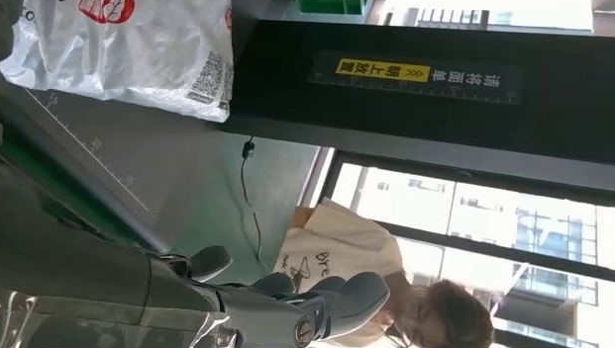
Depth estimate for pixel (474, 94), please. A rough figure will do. roughly 403mm
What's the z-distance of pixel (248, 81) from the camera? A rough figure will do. roughly 463mm
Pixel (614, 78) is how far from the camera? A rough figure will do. roughly 385mm
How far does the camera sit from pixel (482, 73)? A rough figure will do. roughly 413mm
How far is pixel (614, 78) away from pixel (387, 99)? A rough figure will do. roughly 195mm
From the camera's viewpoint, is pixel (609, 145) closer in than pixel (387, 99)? yes
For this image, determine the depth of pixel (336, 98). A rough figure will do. roughly 431mm
